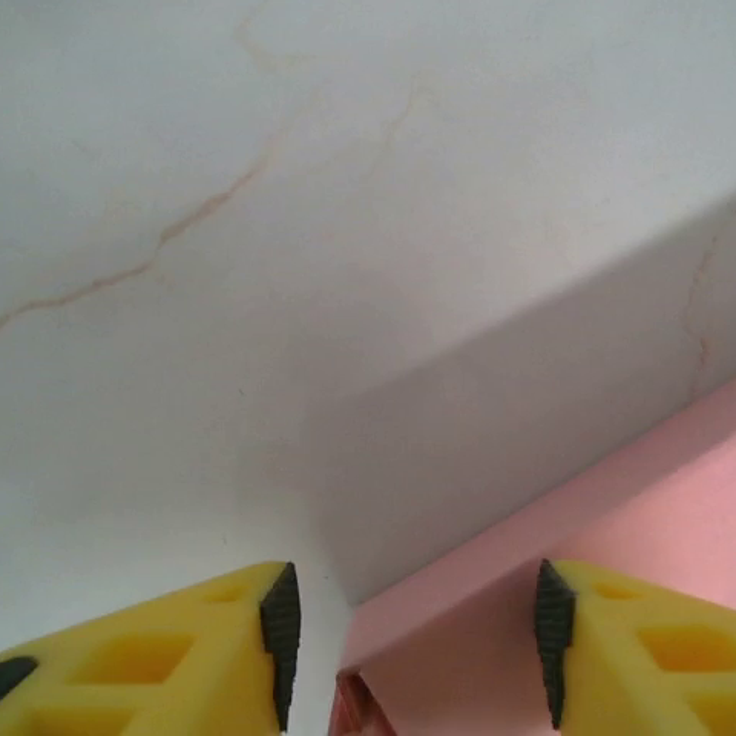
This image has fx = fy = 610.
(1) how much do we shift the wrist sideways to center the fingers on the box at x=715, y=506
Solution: Right: 4.9 centimeters.
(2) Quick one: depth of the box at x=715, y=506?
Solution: 9.9 centimeters.
